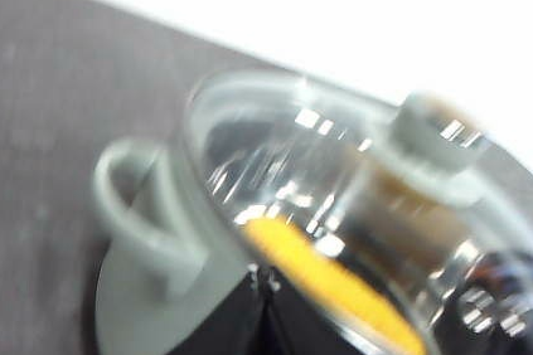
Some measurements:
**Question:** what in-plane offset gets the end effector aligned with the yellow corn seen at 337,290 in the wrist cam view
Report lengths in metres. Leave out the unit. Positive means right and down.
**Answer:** (+0.039, +0.097)

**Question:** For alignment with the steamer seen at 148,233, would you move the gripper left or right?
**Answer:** left

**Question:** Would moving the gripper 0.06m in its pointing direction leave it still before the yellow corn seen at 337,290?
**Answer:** Yes.

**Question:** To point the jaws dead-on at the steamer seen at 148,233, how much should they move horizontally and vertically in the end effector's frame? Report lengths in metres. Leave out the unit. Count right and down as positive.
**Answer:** (-0.045, +0.030)

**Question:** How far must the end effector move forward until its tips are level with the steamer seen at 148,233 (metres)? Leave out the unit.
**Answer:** 0.086

